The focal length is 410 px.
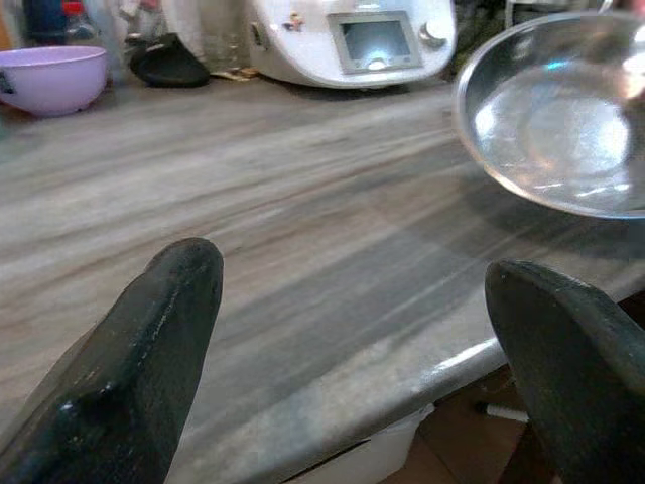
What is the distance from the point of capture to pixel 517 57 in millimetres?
278

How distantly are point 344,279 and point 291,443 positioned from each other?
0.09 meters

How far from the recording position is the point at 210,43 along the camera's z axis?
24.76 inches

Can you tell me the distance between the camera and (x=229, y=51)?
2.105 ft

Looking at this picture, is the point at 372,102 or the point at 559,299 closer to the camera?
the point at 559,299

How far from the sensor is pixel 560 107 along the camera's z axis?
0.896 ft

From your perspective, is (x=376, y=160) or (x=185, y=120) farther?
(x=185, y=120)

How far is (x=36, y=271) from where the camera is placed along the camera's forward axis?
22.3cm

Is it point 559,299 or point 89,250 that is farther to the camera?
point 89,250

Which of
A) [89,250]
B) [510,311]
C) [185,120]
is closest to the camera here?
[510,311]

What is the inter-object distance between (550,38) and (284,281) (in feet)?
0.79

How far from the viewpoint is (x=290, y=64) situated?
1.608 ft

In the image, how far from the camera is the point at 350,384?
0.16m

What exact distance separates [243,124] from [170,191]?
6.21 inches

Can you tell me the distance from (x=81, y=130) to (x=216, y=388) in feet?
1.26

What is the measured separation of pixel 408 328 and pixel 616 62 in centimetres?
23.4

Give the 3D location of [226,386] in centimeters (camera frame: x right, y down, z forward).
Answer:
(-4.0, 5.7, 16.0)

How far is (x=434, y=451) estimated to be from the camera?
854mm

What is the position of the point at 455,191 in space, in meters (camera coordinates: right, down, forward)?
(0.091, -0.036, 0.295)

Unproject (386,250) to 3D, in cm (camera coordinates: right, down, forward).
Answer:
(3.4, 0.5, 23.5)

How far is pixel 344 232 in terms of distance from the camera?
0.827 ft

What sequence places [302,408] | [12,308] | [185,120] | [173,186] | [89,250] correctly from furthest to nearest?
[185,120]
[173,186]
[89,250]
[12,308]
[302,408]

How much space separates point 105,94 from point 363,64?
13.59 inches
